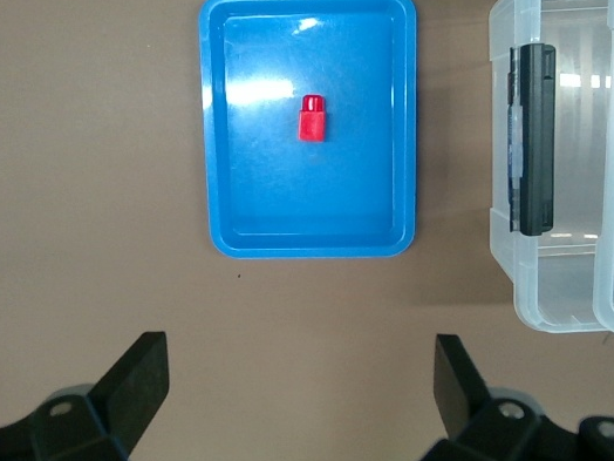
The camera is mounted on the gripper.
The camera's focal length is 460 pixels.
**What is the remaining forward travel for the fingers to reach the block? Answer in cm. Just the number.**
40.4

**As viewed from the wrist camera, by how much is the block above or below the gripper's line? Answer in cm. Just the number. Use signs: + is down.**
-11.2

